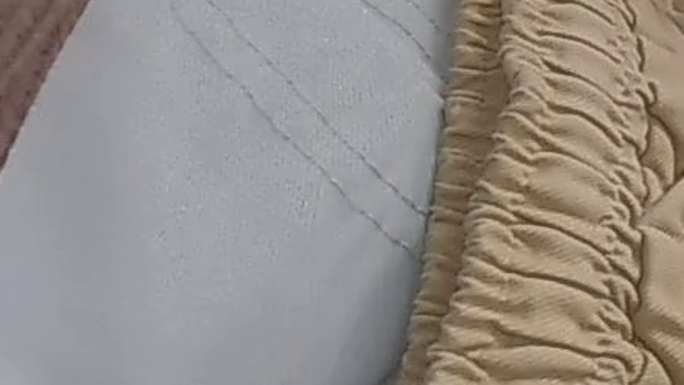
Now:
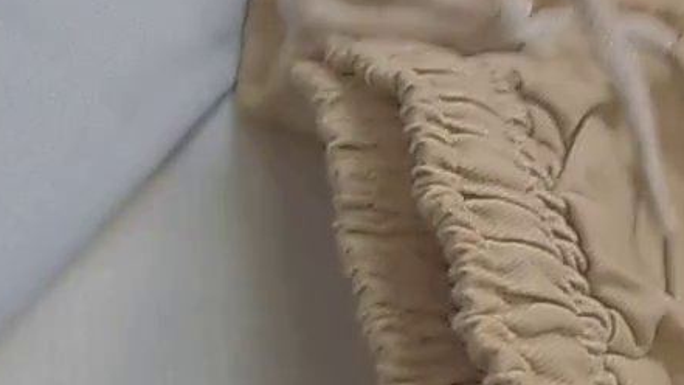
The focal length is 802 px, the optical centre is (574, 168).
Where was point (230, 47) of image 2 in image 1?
[383, 359]
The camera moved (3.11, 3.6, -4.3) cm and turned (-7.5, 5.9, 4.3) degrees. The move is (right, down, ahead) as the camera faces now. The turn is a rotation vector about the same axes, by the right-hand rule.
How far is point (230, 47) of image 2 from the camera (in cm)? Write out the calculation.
Match in image 1: (383, 359)
Lens distortion: too large to triangulate
Estimated depth: about 14.1 cm
